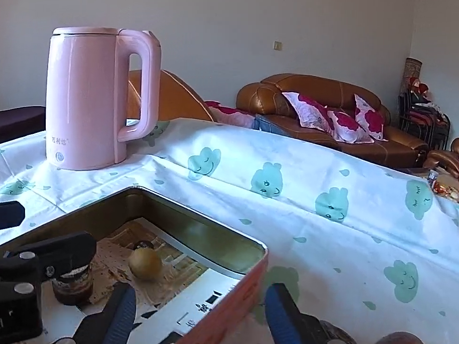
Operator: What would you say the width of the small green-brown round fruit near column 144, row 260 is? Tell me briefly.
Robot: Just about 3 cm.
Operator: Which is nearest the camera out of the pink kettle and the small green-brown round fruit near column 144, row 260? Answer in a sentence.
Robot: Pretty sure it's the small green-brown round fruit.
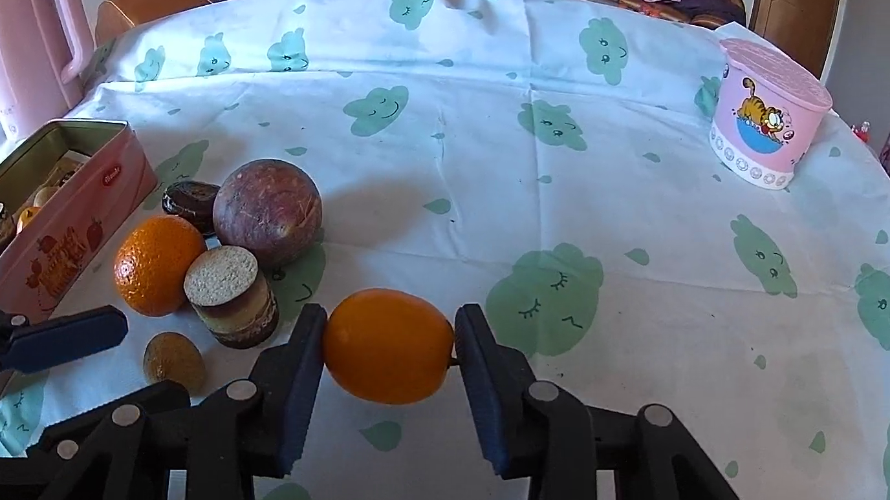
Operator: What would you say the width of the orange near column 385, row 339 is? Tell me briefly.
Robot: Just about 4 cm.
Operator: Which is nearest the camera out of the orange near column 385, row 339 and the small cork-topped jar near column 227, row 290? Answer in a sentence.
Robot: Pretty sure it's the orange.
